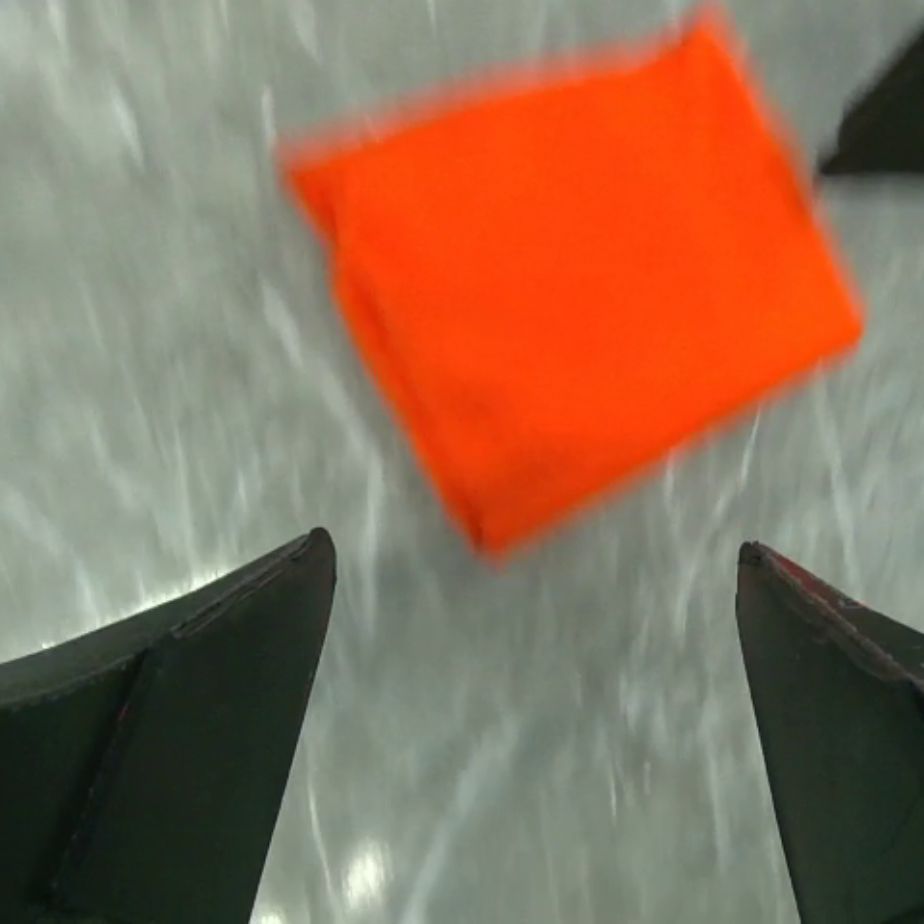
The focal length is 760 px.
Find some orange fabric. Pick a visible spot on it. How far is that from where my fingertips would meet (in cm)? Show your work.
Where the fingertips would meet: pixel (533, 556), depth ≈ 14.9 cm
Orange fabric: pixel (580, 255), depth ≈ 37.3 cm
Forward = object depth - fingertip depth = 37.3 - 14.9 = 22.4 cm
Right of the fingertips ≈ 1.4 cm
Down from the fingertips ≈ -12.2 cm
Straight-line distance = sqrt(forward^2 + right^2 + down^2) = sqrt(22.4^2 + 1.4^2 + (-12.2)^2) = 25.5 cm
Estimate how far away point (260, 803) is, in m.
0.115
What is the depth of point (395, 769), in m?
0.320
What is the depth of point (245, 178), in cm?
33.9
